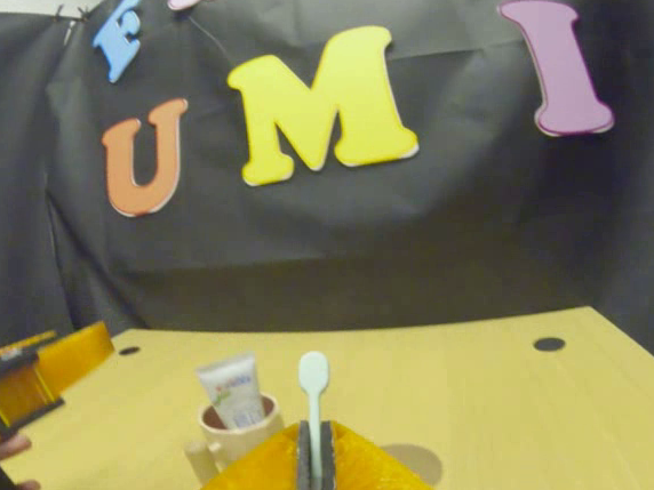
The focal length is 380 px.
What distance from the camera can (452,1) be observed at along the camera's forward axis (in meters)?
0.551

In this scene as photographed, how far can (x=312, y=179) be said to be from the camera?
2.319ft

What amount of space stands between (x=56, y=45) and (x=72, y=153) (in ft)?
2.260

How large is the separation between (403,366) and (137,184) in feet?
2.707

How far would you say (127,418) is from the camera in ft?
1.408

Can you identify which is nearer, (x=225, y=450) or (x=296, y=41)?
(x=225, y=450)

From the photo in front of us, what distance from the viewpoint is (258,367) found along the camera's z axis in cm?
60.6

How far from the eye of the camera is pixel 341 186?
27.05 inches

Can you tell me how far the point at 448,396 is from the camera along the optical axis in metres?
0.420

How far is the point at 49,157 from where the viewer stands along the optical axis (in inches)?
41.63

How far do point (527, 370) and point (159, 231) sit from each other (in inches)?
33.42

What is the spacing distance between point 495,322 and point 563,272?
0.170 metres

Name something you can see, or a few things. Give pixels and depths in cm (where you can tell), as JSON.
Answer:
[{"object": "mint-green plastic toothbrush", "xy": [313, 399]}, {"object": "white plastic toothpaste tube", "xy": [233, 392], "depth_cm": 26.2}, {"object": "light-yellow wooden desktop", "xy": [502, 433], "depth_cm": 31.5}]

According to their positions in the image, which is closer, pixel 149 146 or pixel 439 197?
pixel 439 197

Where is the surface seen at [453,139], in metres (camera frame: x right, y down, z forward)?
(0.219, -0.209, 0.593)

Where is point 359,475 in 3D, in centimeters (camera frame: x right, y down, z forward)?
(1.1, 8.3, 9.5)

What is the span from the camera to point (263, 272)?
75.2 cm

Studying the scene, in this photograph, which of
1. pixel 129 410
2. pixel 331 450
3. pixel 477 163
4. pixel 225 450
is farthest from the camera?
pixel 477 163
